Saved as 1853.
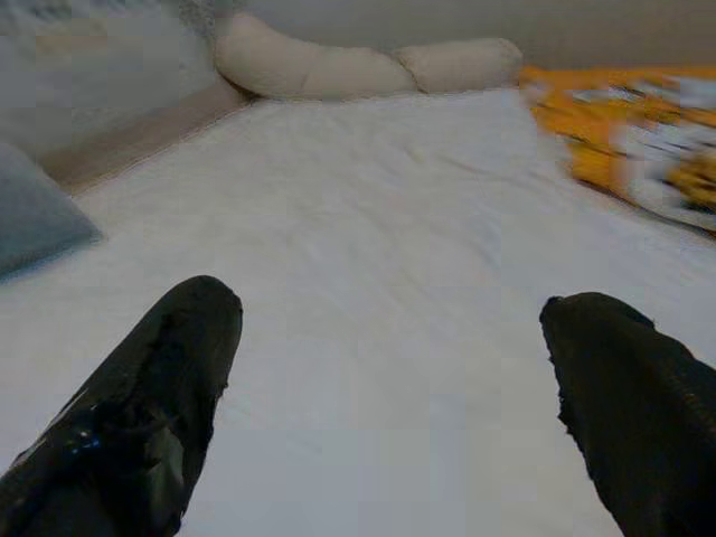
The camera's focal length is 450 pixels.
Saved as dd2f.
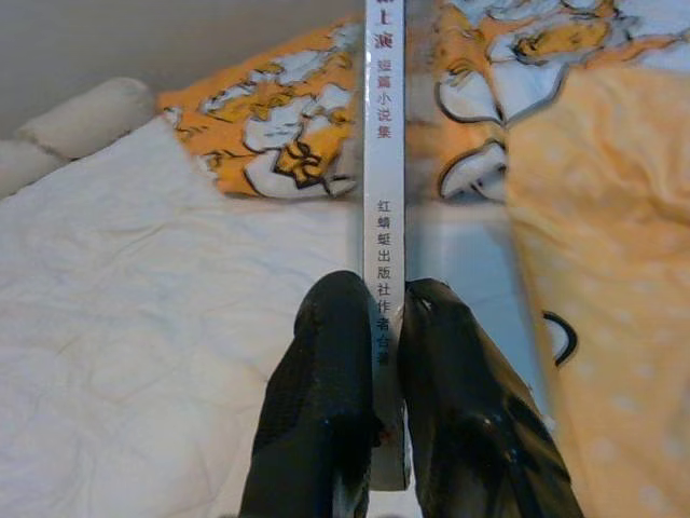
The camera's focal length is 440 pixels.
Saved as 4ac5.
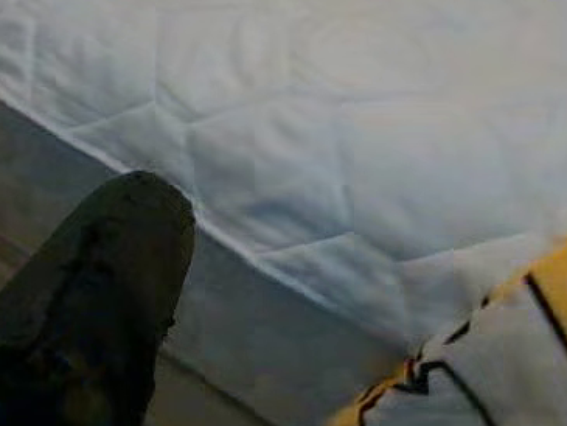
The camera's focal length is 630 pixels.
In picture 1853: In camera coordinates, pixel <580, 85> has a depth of 93.3cm.
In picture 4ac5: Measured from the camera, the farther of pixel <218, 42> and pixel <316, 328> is pixel <218, 42>.
